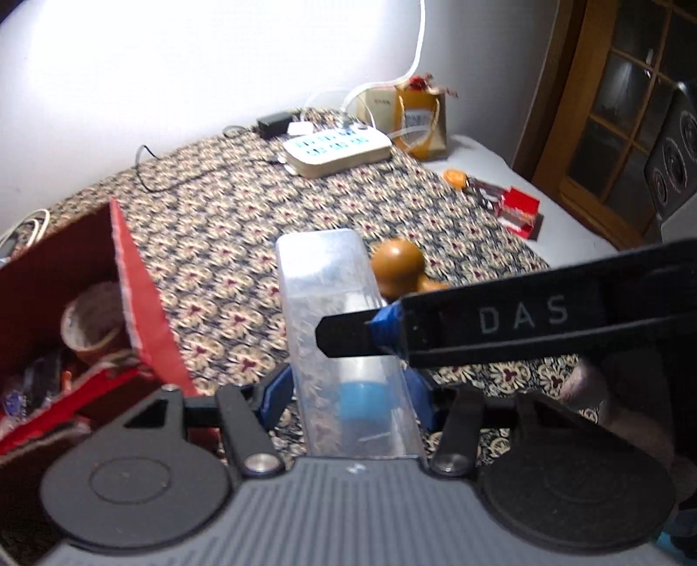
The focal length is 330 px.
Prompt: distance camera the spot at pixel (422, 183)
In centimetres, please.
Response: 47.4 cm

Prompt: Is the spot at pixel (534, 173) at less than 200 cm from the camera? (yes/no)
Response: yes

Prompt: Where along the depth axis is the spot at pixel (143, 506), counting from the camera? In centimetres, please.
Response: 3.8 cm

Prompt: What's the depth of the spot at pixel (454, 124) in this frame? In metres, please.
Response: 0.938 m

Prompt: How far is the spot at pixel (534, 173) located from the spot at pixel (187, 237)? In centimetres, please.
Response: 152.8 cm

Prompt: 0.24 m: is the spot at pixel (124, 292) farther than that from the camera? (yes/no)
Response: no

